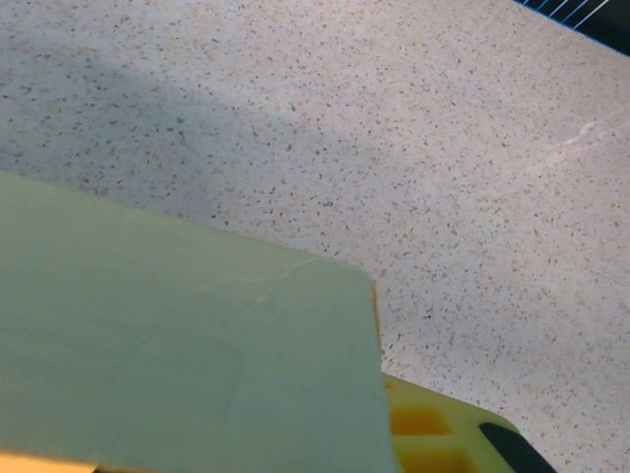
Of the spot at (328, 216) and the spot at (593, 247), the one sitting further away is the spot at (593, 247).
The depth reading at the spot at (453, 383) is 26 cm.
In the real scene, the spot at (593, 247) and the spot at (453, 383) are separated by 19 cm, point to point.
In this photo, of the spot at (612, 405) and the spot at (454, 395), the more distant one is the spot at (612, 405).
